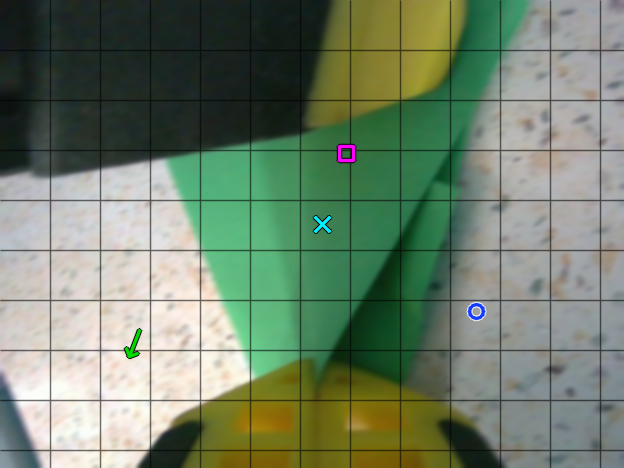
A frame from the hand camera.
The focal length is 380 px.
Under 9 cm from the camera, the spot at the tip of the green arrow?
No.
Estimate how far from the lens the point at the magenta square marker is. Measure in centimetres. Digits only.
8.9
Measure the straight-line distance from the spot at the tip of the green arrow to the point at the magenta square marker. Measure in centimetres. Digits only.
10.7
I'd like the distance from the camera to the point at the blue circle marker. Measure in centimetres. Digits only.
7.8
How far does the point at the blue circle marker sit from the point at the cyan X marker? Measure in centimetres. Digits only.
3.9
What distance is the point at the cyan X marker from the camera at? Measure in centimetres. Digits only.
9.2
